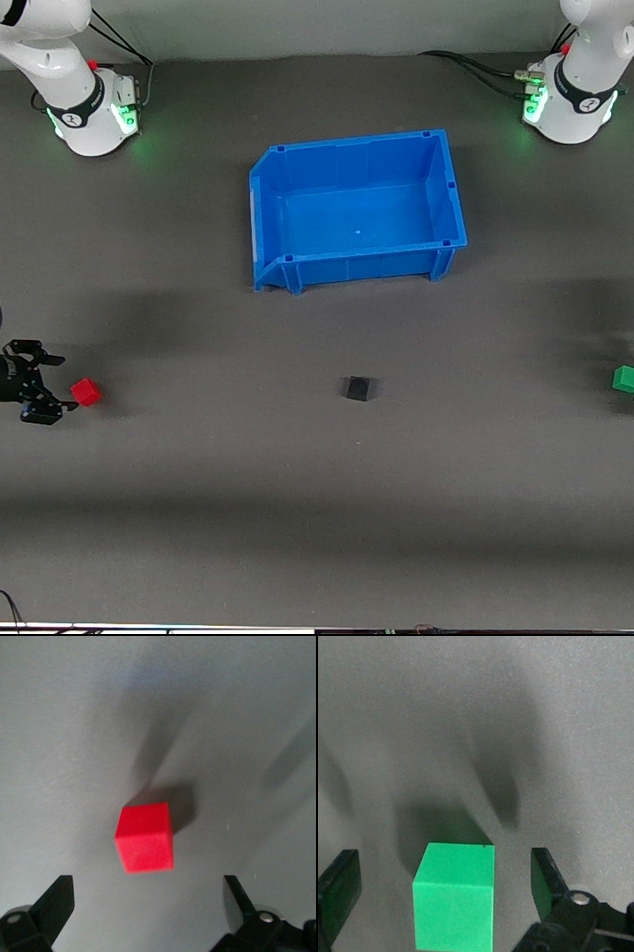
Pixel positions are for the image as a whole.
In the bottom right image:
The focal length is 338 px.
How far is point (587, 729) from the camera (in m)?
0.154
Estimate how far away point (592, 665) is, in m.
0.147
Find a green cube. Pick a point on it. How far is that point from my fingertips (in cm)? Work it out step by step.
Where the fingertips would meet: pixel (446, 874), depth ≈ 16.4 cm
Green cube: pixel (454, 896), depth ≈ 14.2 cm
Forward = object depth - fingertip depth = 14.2 - 16.4 = -2.2 cm
Right of the fingertips ≈ 0.5 cm
Down from the fingertips ≈ 0.1 cm
Distance = sqrt(forward^2 + right^2 + down^2) = sqrt((-2.2)^2 + 0.5^2 + 0.1^2) = 2.3 cm
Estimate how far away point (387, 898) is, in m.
0.183
